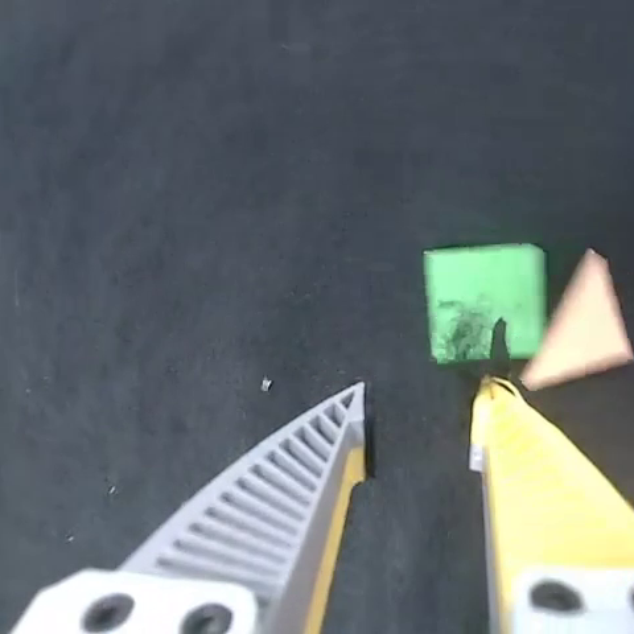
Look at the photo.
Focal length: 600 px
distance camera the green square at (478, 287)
18.7 centimetres
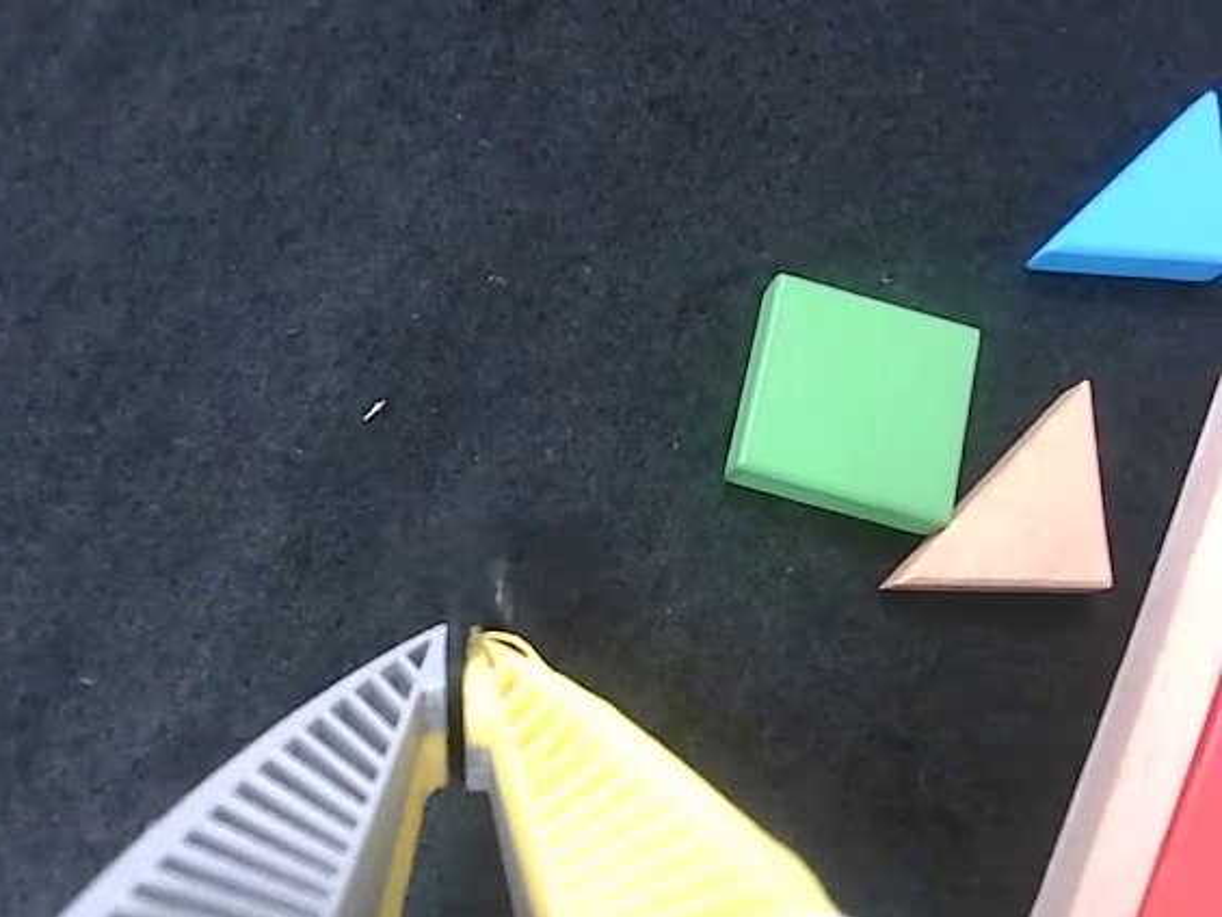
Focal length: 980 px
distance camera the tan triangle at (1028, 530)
15.4 centimetres
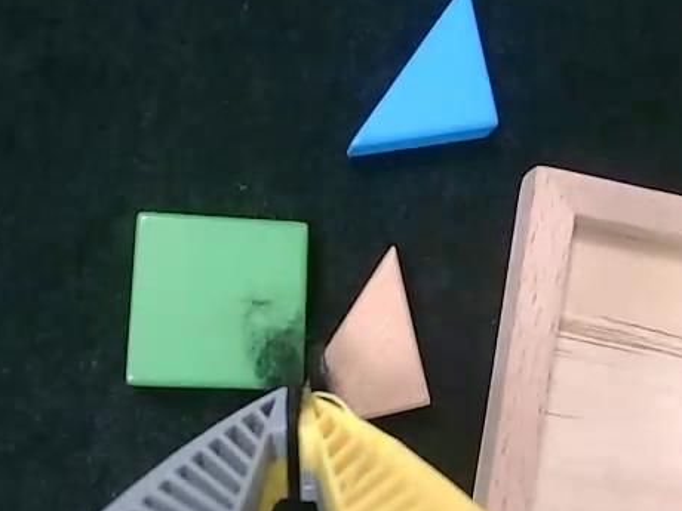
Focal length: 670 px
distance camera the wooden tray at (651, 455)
14.8 centimetres
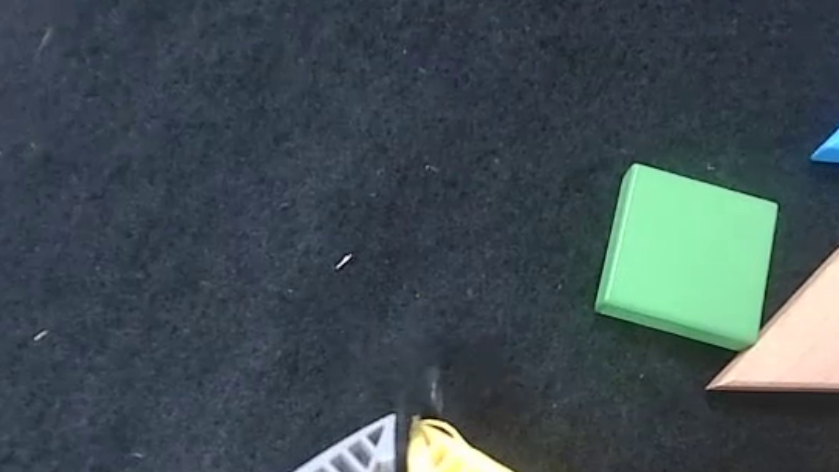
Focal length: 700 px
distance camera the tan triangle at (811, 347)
15.4 centimetres
